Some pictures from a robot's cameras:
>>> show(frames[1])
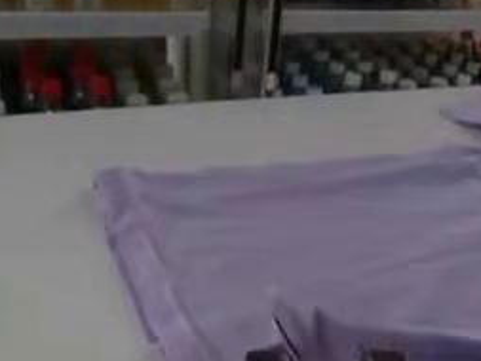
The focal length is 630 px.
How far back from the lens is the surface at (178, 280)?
13.1 in
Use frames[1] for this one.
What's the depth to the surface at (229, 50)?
39.2 in
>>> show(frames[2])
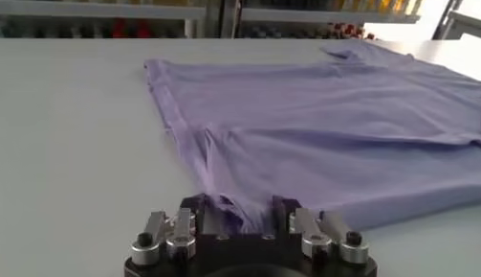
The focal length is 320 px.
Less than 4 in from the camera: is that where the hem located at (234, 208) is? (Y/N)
N
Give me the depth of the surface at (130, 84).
14.0 in
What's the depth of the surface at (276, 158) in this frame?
11.1 in
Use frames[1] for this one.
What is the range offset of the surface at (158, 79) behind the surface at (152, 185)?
29.7 in
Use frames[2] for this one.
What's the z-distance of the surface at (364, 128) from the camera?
13.6 in
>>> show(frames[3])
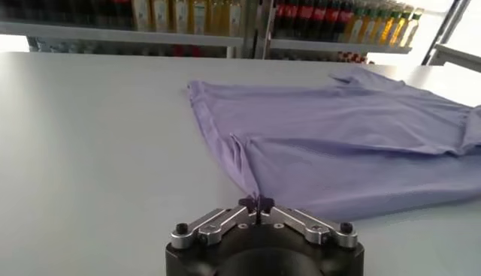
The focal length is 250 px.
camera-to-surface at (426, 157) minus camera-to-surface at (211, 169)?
2.4 in
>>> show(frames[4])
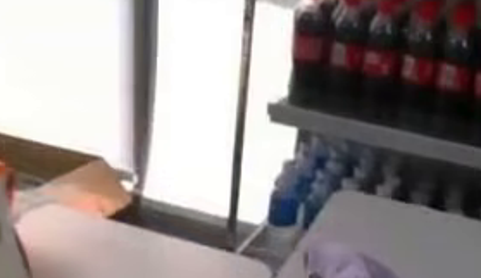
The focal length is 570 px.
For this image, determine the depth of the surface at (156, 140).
80.9 in
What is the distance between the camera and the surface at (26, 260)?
15.6 in
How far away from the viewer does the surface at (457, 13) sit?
40.7 in
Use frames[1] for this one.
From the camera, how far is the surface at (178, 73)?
46.9 in
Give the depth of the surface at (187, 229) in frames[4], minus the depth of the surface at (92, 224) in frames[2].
72.9 in
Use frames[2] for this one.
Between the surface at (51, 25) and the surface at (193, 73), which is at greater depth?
the surface at (51, 25)
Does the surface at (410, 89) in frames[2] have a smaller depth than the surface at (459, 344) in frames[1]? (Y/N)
N
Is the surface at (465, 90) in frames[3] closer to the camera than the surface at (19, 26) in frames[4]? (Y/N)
Y
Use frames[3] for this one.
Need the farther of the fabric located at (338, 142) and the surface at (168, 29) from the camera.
the surface at (168, 29)
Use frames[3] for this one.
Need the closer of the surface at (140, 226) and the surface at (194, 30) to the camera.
the surface at (140, 226)
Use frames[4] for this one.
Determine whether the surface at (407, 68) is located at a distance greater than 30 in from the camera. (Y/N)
Y
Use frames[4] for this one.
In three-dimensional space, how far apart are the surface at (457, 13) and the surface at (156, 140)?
49.3 in
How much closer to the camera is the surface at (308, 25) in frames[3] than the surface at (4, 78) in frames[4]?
44.5 in
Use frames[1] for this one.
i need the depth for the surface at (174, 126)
19.2 in
